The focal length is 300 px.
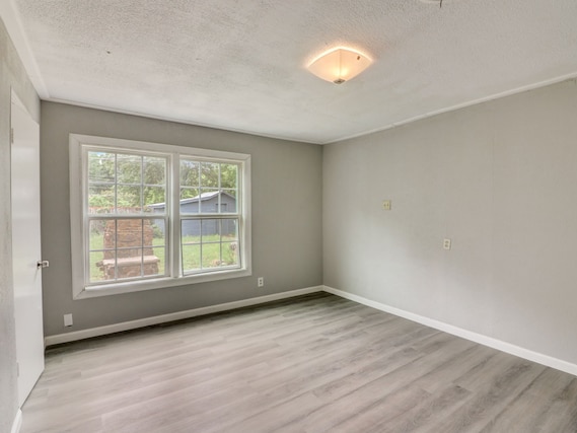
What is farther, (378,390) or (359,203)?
(359,203)

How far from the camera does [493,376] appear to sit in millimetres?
2386

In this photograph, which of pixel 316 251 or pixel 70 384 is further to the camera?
pixel 316 251

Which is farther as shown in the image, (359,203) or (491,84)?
(359,203)

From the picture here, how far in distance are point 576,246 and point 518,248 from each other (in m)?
0.40

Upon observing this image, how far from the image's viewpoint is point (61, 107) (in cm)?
296

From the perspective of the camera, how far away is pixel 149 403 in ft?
6.84

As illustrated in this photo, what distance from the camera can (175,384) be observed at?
2.30m

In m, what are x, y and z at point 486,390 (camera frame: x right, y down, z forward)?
(1.47, 1.29, 2.20)

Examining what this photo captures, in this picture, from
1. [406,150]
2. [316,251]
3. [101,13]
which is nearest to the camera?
[101,13]

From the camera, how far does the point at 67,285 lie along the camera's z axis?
9.88 feet

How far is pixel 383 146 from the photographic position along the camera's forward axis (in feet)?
12.9

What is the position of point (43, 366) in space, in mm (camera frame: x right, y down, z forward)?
(-2016, 1234, 2490)

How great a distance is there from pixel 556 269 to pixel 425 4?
2.37 meters

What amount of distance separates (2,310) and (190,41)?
1.85 m

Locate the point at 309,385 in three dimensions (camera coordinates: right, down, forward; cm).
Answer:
(16, 129, 228)

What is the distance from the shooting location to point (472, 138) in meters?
3.03

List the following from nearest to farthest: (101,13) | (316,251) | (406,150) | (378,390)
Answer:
(101,13)
(378,390)
(406,150)
(316,251)

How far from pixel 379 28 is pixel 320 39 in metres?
0.35

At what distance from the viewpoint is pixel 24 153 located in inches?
82.5

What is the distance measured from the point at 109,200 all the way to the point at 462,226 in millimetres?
3776

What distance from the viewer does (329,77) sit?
2.21 meters

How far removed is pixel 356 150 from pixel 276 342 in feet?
9.14
